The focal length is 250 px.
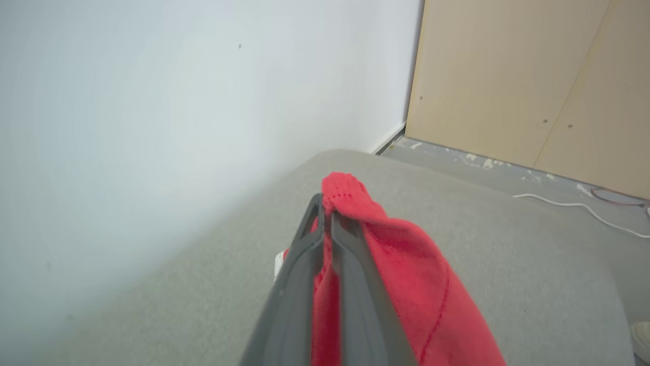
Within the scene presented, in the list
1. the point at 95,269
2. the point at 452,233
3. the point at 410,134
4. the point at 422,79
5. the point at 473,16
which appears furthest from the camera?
the point at 410,134

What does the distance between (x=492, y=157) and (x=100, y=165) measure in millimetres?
1290

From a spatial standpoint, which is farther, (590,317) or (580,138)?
(580,138)

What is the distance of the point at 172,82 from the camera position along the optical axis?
38.3 cm

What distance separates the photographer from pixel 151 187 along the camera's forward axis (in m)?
0.410

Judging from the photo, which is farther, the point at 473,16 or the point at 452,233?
the point at 473,16

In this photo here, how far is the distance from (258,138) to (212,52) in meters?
0.195

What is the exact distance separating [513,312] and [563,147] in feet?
3.331

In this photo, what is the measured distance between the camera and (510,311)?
0.255 m

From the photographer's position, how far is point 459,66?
3.153 feet

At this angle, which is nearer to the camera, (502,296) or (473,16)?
(502,296)

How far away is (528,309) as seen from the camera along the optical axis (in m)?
0.259

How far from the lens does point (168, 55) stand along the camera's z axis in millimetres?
364

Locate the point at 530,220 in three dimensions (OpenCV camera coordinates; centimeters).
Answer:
(32.0, 4.1, 37.5)

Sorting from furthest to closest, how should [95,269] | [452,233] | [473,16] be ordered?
1. [473,16]
2. [95,269]
3. [452,233]

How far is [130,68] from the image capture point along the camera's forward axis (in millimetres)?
332

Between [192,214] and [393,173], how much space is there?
1.322 feet

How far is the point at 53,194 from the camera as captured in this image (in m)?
0.307

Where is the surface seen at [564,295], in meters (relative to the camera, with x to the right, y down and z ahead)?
(0.283, 0.120, 0.278)

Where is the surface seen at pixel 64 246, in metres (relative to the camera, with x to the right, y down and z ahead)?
(-0.378, 0.076, 0.336)

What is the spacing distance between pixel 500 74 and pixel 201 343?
1.183 metres

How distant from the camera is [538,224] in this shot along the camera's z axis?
14.51 inches

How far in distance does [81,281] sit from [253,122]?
0.409m
